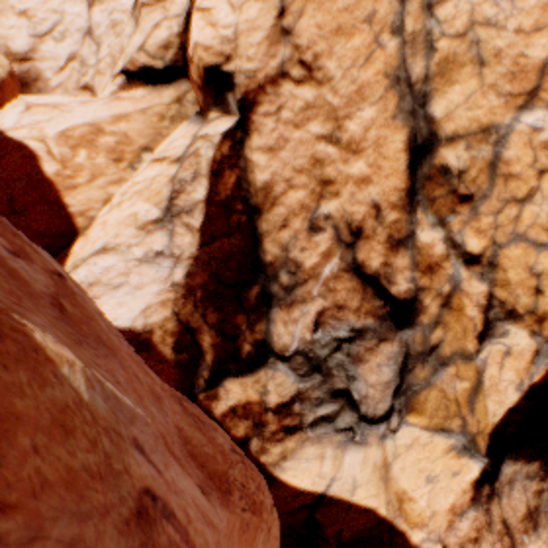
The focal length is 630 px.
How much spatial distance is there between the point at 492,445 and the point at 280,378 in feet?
21.5

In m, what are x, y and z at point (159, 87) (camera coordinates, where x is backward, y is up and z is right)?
(-25.16, 6.46, -3.83)

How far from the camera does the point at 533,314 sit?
1497cm

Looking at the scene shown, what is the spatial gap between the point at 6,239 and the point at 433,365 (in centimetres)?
1319

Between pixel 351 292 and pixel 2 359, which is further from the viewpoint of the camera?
pixel 351 292

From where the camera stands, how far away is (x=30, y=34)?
41620mm

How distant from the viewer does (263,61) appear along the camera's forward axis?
1962 cm

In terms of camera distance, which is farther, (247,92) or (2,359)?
(247,92)

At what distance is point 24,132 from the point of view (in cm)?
2285

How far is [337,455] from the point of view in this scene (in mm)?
17416

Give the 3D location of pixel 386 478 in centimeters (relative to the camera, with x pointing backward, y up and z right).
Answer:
(-1605, -556, 305)

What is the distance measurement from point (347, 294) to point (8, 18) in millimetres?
32804

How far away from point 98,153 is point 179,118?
10.6 ft

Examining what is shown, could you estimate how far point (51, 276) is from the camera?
586cm

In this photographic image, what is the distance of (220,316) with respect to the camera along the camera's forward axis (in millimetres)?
18444

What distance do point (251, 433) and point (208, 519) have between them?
40.6 ft

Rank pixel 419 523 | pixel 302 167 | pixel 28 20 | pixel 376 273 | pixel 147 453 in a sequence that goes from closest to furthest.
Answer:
pixel 147 453 < pixel 419 523 < pixel 376 273 < pixel 302 167 < pixel 28 20

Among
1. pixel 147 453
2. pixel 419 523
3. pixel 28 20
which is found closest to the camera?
pixel 147 453

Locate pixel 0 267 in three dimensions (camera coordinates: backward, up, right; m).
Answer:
(-4.73, -0.01, -1.81)

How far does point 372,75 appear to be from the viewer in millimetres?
17914

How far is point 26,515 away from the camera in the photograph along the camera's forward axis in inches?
99.8

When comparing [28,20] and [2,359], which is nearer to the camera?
[2,359]

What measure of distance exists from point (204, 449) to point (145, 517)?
4310 millimetres
